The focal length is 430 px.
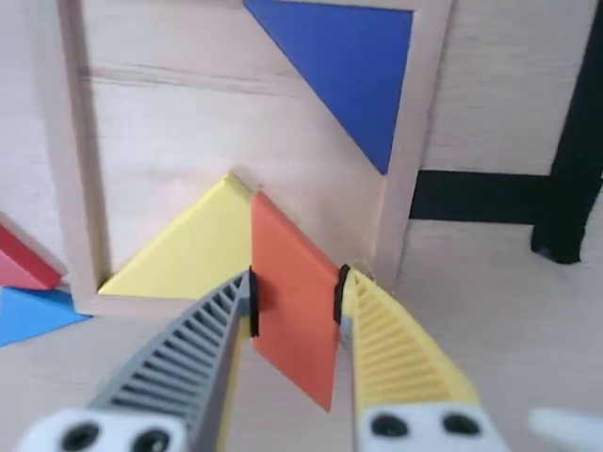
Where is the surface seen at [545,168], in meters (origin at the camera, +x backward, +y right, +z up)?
(-0.149, 0.088, 0.018)

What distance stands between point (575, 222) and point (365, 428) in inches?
5.11

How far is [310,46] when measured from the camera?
0.129 m

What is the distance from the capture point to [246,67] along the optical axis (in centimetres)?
13.4

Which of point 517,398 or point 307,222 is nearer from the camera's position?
point 307,222

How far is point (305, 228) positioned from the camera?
0.158 meters

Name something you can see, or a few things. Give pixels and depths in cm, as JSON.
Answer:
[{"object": "square wooden tray", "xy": [399, 186], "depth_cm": 14.7}, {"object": "blue triangle", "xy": [353, 67], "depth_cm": 13.1}, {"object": "yellow triangle", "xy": [188, 250], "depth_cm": 16.0}]

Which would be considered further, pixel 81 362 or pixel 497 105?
pixel 81 362

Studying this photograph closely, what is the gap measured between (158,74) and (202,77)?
14 mm

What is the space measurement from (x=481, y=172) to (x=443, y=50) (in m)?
0.044

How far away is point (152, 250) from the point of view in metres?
0.160

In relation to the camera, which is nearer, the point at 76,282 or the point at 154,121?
the point at 154,121

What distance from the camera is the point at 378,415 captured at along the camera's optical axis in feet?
0.246

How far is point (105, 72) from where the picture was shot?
0.449 ft

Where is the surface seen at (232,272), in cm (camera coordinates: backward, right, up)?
(-16.1, -2.2, -1.9)

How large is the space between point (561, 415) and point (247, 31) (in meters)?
0.219

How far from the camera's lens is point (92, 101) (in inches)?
5.54

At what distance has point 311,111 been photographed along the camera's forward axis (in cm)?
14.0
